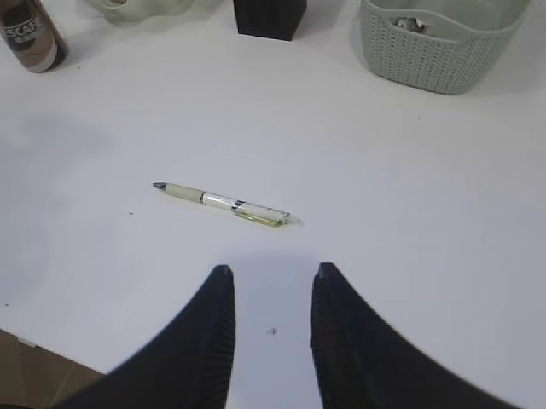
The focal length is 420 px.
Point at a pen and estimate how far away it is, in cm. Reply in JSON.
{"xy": [227, 201], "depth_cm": 39.0}
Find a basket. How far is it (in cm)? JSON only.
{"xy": [435, 52], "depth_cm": 39.7}
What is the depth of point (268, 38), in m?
0.524
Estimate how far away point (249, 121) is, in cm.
45.1
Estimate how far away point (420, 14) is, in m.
0.370
